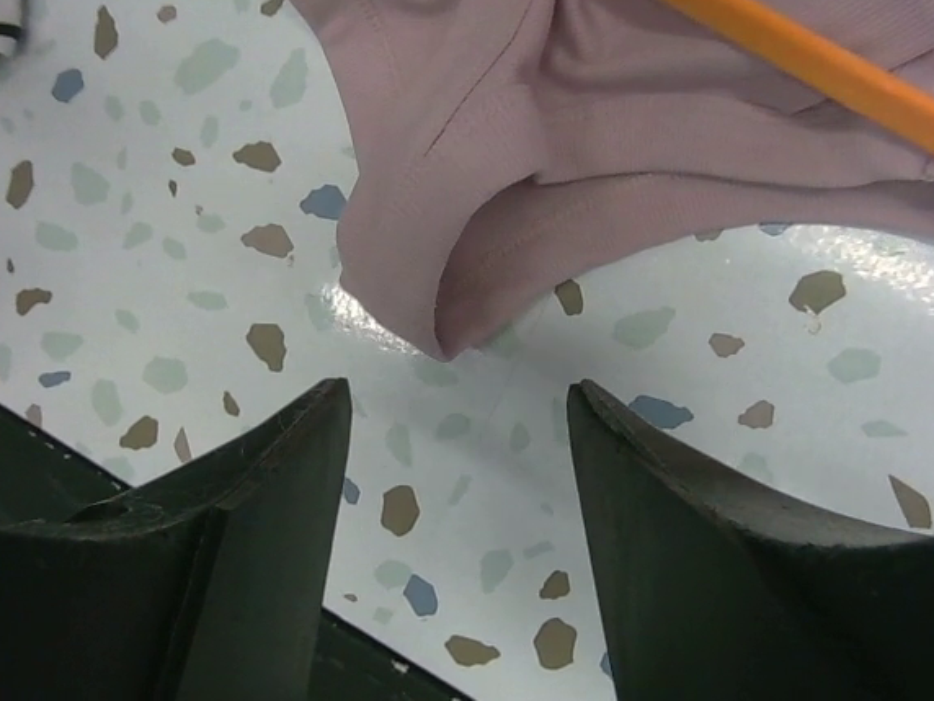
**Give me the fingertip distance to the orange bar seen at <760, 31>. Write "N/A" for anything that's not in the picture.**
roughly 5.1 inches

